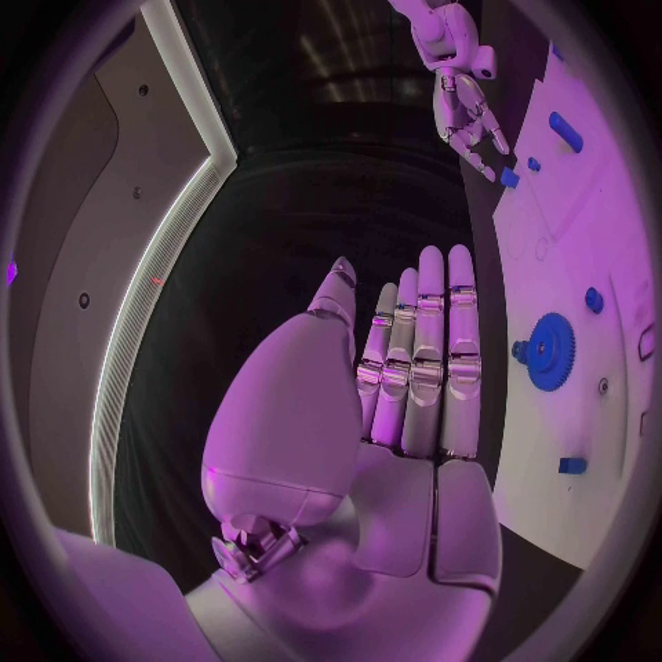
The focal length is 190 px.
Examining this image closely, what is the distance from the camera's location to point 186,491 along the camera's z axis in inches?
18.77

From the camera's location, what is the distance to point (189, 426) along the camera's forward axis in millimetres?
561

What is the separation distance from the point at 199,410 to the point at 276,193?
0.926 metres

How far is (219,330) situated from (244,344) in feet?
0.496

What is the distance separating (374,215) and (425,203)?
23.7cm

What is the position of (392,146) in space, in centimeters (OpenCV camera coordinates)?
(34.8, -88.5, 88.4)

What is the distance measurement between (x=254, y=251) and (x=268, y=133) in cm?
101.5

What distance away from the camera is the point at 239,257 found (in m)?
0.784

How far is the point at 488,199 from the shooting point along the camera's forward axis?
0.270 metres

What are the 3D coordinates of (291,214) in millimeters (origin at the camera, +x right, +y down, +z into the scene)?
(-199, -437, 800)

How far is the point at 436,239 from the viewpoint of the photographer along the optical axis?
0.603 metres

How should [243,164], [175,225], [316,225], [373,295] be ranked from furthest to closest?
1. [243,164]
2. [175,225]
3. [316,225]
4. [373,295]

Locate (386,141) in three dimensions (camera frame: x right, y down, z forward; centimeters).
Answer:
(33.0, -95.5, 91.9)

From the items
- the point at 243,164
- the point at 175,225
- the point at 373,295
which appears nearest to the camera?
the point at 373,295

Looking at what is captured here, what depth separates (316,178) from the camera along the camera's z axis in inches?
34.19

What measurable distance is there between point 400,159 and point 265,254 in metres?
0.822

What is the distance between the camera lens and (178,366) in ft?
2.164

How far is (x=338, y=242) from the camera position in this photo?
68.2 cm

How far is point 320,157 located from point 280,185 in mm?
284

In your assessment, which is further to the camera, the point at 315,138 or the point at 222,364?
the point at 315,138

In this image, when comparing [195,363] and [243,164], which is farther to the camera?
[243,164]

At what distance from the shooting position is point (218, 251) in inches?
33.21
